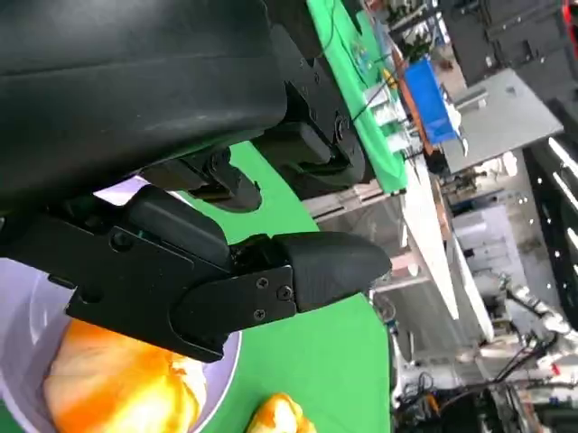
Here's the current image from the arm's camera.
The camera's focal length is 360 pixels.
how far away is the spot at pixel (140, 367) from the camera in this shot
20.7 cm.
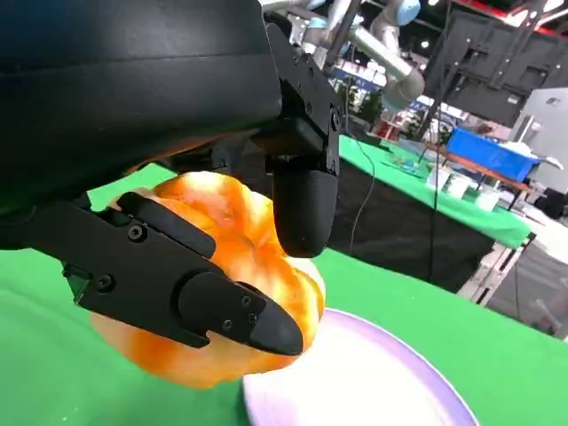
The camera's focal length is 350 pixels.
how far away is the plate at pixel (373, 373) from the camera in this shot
31.6 cm.
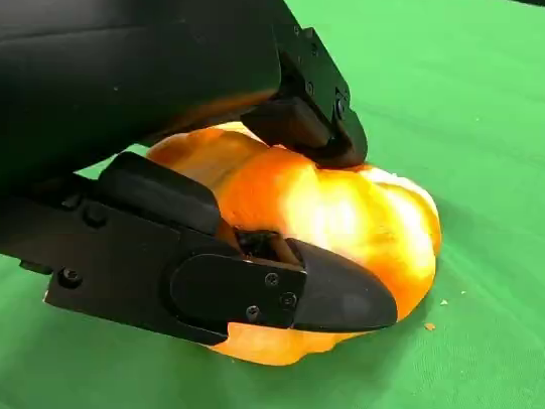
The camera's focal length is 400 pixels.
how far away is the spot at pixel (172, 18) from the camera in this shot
7.0 cm.
